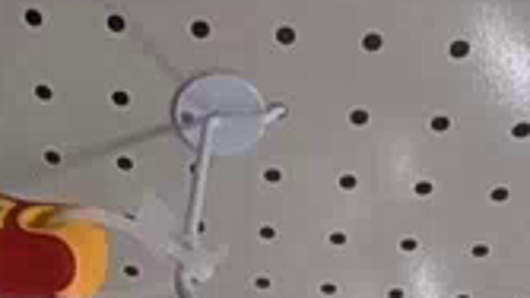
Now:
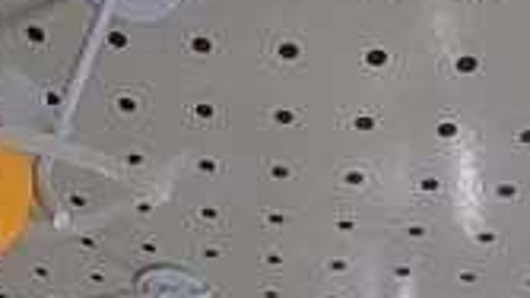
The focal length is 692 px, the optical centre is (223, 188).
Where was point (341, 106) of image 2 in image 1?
[390, 229]
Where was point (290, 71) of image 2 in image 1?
[348, 199]
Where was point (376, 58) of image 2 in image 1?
[422, 189]
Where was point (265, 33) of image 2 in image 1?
[329, 166]
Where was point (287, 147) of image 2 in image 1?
[338, 266]
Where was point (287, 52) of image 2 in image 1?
[347, 183]
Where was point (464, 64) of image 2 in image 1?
[497, 195]
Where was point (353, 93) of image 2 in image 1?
[401, 218]
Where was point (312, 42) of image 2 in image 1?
[369, 175]
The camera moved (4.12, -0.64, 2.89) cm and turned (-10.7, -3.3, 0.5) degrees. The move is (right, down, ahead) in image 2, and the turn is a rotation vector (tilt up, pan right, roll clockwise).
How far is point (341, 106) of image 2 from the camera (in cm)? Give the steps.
In image 1: (390, 229)
Lens distortion: small
With the camera's turn undone = (390, 229) rotated by (10.7, 3.3, -0.5) degrees = (434, 97)
Disparity in x = 434 - 341 = 93 px
Pixels from centre = 434 - 223 = 211 px
Depth = (focal length · move right - pixels from centre · move ahead) / disparity = (692 · 4.12 - 211 · 2.89) / 93 = (2851.04 - 609.79) / 93 = 2241.25 / 93 = 24.1 cm
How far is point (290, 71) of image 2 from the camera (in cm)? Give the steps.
In image 1: (348, 199)
Lens distortion: small
With the camera's turn undone = (348, 199) rotated by (10.7, 3.3, -0.5) degrees = (391, 67)
Disparity in x = 391 - 290 = 101 px
Pixels from centre = 391 - 223 = 168 px
Depth = (focal length · move right - pixels from centre · move ahead) / disparity = (692 · 4.12 - 168 · 2.89) / 101 = (2851.04 - 485.52) / 101 = 2365.52 / 101 = 23.4 cm
